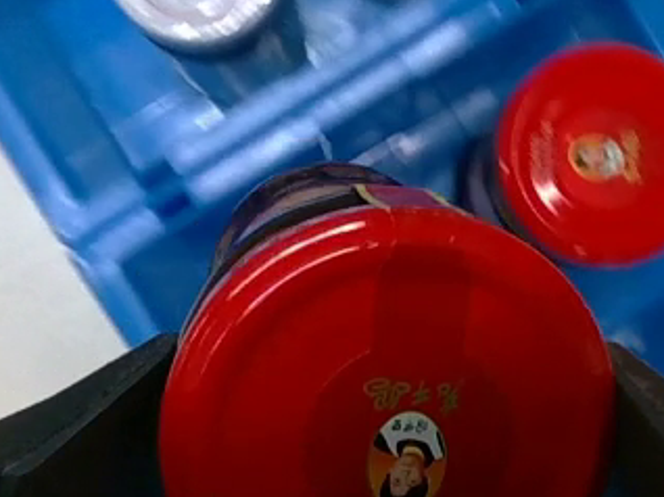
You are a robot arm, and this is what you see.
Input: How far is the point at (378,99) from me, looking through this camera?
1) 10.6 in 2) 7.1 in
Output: 1
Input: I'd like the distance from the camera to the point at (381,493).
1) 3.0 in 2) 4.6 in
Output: 2
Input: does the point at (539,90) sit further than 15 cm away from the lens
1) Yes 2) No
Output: 1
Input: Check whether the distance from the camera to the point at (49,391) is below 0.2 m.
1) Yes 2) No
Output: 2
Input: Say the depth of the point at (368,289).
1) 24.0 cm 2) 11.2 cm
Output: 2
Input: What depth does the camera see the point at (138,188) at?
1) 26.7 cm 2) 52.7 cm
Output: 1
